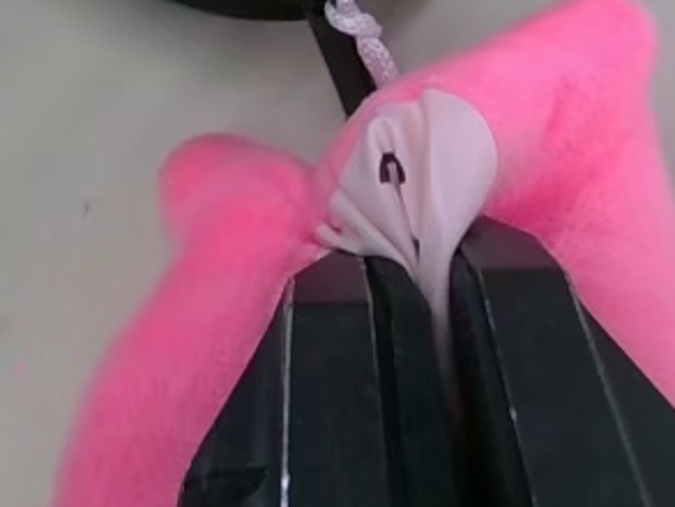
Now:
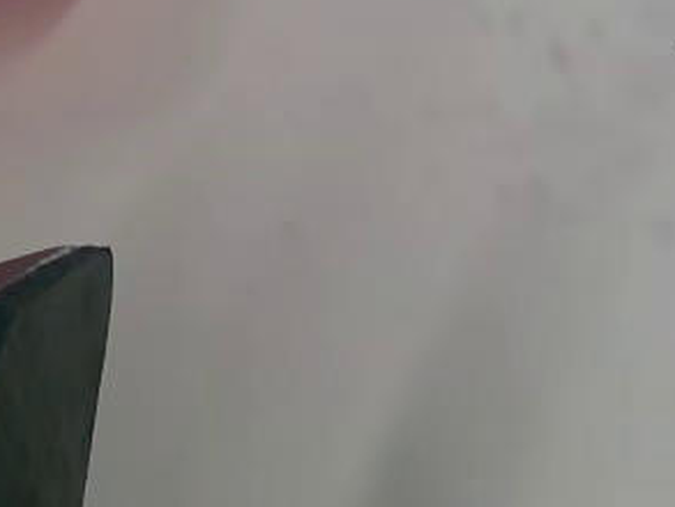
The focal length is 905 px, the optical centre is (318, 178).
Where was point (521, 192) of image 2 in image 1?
out of view
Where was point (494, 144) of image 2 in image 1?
out of view
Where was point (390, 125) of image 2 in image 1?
out of view
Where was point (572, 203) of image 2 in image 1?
out of view
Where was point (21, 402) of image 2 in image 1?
on the gripper
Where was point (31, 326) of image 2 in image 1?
on the gripper
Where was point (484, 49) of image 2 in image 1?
out of view
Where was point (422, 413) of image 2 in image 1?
out of view
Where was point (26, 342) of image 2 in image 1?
on the gripper
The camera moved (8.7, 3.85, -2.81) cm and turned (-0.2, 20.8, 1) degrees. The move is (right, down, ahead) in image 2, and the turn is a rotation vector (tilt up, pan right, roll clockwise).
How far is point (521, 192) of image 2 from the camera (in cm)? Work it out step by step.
In image 1: out of view, so can't triangulate
Depth ≈ 20.4 cm
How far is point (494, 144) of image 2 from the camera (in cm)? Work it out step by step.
In image 1: out of view, so can't triangulate
Depth ≈ 20.8 cm
